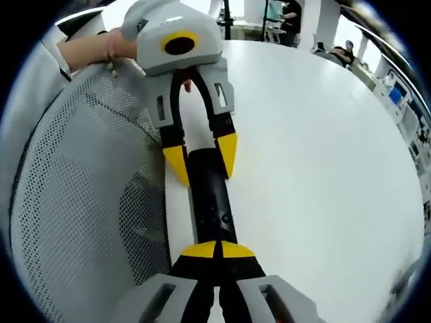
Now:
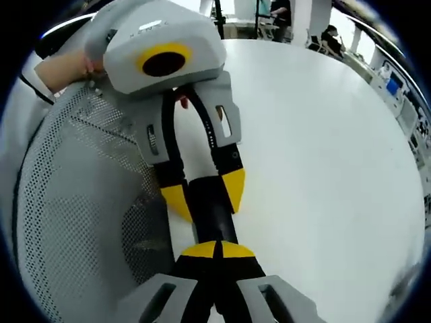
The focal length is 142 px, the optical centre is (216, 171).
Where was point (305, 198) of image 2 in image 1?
[297, 175]
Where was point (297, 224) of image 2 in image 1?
[289, 199]
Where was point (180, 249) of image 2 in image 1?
[171, 214]
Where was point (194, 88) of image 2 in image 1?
[198, 69]
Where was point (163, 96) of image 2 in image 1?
[173, 74]
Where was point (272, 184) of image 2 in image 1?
[264, 160]
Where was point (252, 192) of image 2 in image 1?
[245, 164]
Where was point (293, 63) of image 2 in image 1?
[295, 64]
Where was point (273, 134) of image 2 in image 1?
[268, 119]
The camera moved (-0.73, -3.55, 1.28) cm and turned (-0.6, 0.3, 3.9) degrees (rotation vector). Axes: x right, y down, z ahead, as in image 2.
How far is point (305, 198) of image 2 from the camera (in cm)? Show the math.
Match in image 1: (297, 175)
Lens distortion: too large to triangulate
Depth ≈ 14.6 cm
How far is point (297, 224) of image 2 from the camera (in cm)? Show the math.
Match in image 1: (289, 199)
Lens distortion: too large to triangulate
Depth ≈ 13.4 cm
